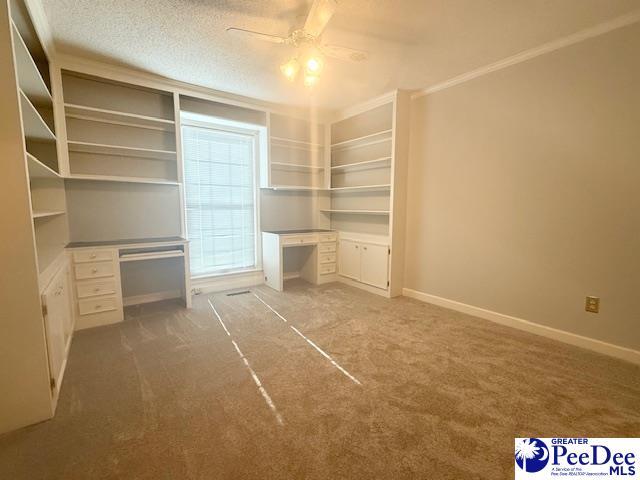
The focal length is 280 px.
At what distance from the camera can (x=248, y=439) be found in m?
1.45

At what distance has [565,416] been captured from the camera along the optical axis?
1.60m

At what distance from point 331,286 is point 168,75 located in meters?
3.34

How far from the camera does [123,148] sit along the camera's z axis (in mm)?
3137

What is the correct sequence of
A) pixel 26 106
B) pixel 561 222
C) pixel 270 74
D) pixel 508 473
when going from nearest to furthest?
pixel 508 473, pixel 26 106, pixel 561 222, pixel 270 74

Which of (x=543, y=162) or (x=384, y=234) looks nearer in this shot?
(x=543, y=162)

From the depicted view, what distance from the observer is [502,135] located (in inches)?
109

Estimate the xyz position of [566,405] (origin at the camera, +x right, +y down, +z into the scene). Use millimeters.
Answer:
(1482, 995, 1688)

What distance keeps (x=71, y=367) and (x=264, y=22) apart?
9.88 ft

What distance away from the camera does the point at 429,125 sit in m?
3.39

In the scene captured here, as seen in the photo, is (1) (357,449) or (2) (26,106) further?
(2) (26,106)

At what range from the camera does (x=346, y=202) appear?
4633mm

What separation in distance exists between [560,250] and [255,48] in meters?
3.25

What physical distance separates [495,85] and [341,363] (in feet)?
9.90

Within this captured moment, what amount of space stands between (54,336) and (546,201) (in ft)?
12.9

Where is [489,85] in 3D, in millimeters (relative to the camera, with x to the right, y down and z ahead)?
(1713, -1561, 2838)

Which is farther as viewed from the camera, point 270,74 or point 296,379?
point 270,74

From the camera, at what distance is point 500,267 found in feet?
9.39

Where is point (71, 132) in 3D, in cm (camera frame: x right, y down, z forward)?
(-265, -115, 300)

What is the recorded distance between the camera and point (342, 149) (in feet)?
15.1

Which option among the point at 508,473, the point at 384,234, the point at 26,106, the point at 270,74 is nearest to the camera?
the point at 508,473

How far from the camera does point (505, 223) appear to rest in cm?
280

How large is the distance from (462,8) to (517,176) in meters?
1.52
